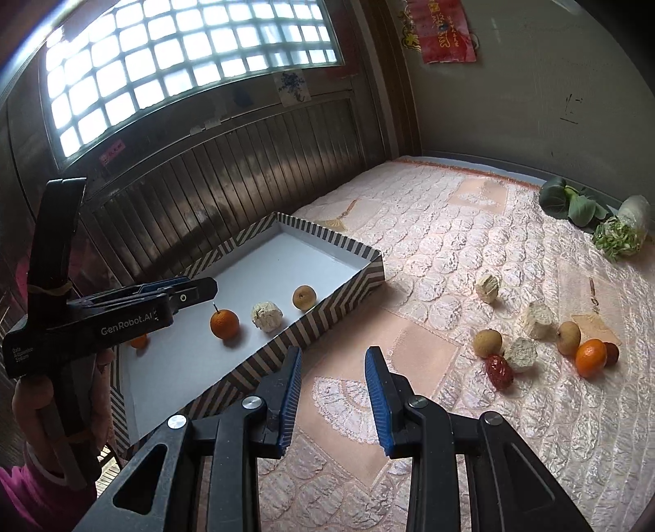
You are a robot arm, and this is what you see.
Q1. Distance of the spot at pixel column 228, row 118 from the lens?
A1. 33.8 centimetres

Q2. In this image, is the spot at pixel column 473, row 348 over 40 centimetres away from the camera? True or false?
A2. false

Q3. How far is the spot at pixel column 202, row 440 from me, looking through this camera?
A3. 6.0 centimetres

